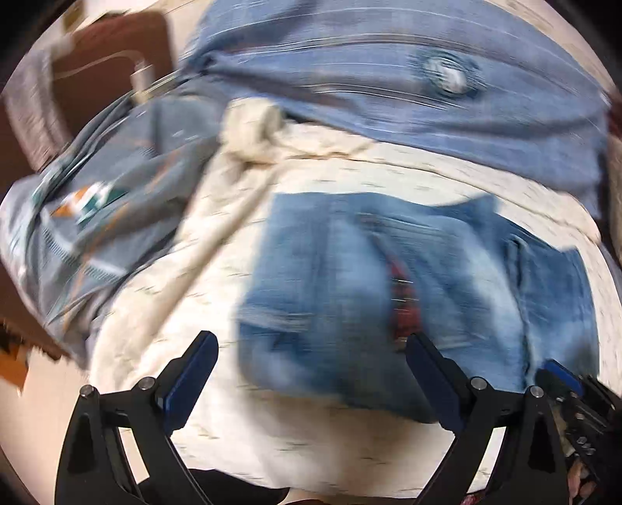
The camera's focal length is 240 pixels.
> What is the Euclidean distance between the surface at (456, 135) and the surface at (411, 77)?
Measured point to point, the surface at (456, 135) and the surface at (411, 77) are 13.5 centimeters apart.
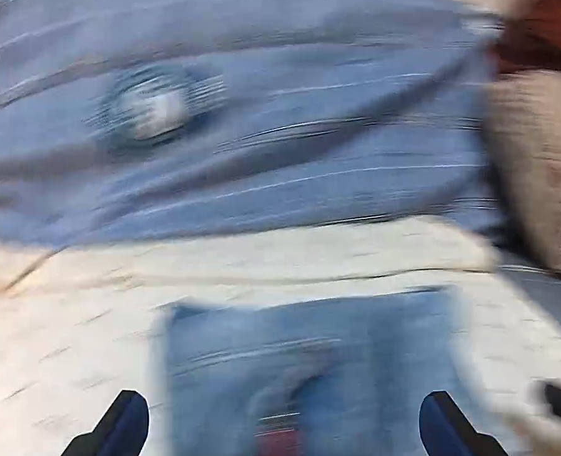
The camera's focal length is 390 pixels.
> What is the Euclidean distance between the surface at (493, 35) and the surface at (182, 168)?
Measured point to point, the surface at (493, 35) and the surface at (182, 168) are 62.4 centimeters apart.
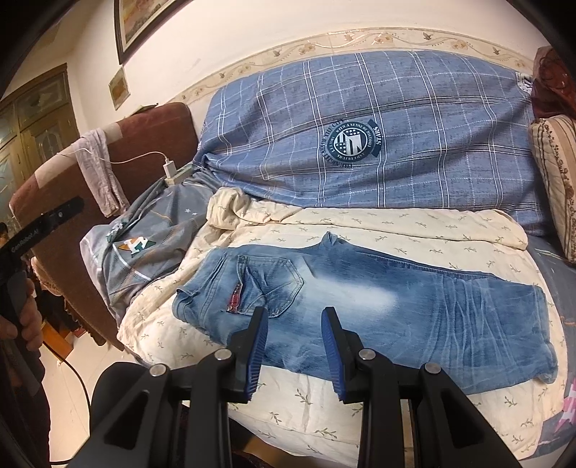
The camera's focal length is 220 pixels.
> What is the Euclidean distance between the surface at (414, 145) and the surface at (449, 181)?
Measured point to point, the surface at (414, 145) and the surface at (449, 181) are 11.7 centimeters apart.
